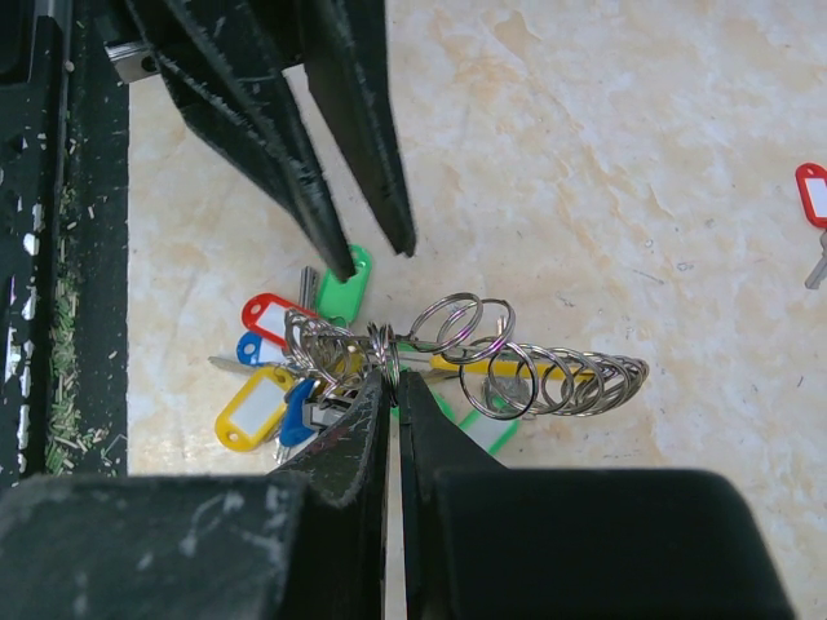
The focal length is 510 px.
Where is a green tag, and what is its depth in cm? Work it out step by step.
Location: (340, 297)
Endpoints: (323, 277), (365, 290)
Size in the image = √((365 − 323)² + (290 − 277)²) = 44 px
Actual size ≈ 2.3 cm
Depth = focal length × actual size ÷ size in the image = 510 × 2.3 ÷ 44 = 26.7 cm
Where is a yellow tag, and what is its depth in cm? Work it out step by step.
Location: (248, 420)
Endpoints: (226, 446), (288, 374)
Size in the image = √((288 − 226)² + (446 − 374)²) = 95 px
Actual size ≈ 4.3 cm
Depth = focal length × actual size ÷ size in the image = 510 × 4.3 ÷ 95 = 23.1 cm
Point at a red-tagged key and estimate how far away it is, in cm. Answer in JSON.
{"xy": [810, 177], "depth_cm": 33.2}
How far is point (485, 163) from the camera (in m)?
0.304
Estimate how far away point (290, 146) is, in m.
0.122
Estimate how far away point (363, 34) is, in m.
0.120
